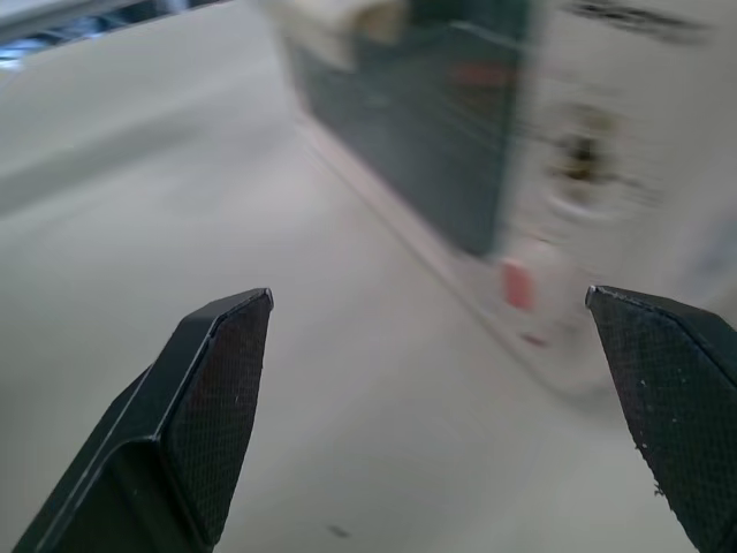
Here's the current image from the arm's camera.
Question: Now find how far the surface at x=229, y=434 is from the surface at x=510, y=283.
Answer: 0.153 meters

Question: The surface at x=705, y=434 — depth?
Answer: 0.067 meters

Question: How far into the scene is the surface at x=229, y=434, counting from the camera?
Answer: 0.076 meters

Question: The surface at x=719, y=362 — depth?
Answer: 0.066 meters

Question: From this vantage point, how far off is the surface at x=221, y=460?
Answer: 0.072 meters

